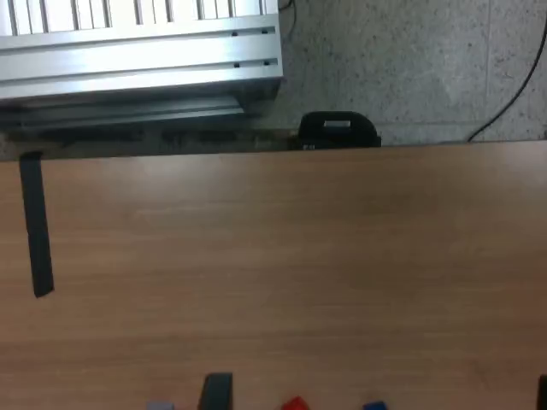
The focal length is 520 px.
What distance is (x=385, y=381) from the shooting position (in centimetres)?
62.6

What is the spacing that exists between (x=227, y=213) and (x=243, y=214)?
1.8 centimetres

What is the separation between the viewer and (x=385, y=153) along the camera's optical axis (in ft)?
1.938

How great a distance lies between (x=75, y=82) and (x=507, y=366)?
574 millimetres

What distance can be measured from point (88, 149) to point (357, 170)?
91.0 centimetres

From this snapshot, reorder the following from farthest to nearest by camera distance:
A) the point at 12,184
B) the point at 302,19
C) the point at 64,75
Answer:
the point at 302,19 → the point at 12,184 → the point at 64,75

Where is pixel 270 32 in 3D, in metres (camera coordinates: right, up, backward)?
(-0.002, 0.169, -0.506)

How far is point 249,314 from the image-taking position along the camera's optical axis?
0.612 metres

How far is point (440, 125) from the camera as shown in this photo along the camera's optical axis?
1315mm

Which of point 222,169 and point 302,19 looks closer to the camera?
point 222,169

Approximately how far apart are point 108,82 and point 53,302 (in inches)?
10.49

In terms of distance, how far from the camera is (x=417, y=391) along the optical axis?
2.062ft

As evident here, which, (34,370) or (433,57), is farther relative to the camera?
(433,57)

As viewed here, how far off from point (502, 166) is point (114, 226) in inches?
17.47

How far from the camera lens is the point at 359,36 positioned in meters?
1.271

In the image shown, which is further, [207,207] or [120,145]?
[120,145]

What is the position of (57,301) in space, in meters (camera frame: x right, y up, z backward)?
(-0.247, -0.109, -0.605)

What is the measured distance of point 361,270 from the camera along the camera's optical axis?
1.993ft

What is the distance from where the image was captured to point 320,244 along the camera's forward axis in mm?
603

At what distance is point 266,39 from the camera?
0.505 meters

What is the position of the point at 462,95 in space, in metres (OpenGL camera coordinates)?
(0.471, 0.277, -1.305)

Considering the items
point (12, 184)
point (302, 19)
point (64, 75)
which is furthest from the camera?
point (302, 19)

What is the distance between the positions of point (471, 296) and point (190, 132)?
869mm
